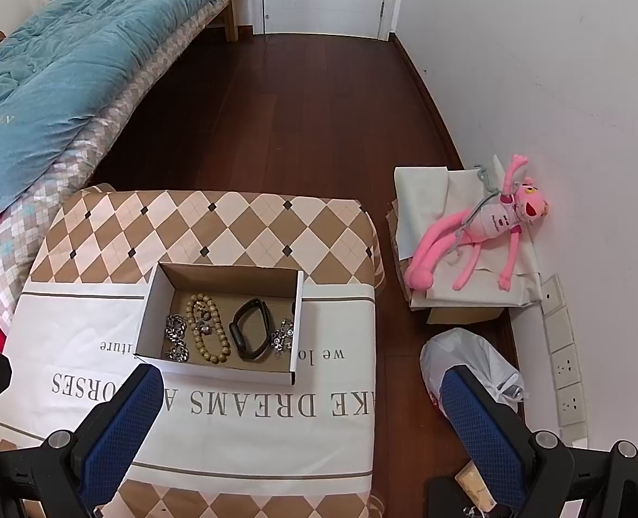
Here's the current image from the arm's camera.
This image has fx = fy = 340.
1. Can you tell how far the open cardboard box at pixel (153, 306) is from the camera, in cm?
About 36.1 centimeters.
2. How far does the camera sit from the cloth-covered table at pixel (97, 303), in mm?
About 410 millimeters.
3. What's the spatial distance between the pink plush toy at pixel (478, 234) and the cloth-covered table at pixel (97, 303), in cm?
The distance is about 83.8 centimeters.
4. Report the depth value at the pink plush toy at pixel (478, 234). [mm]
It's roughly 795 millimeters from the lens.
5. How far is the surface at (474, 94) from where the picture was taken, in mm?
Close to 1007 millimeters.
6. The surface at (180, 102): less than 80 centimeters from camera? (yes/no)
No.
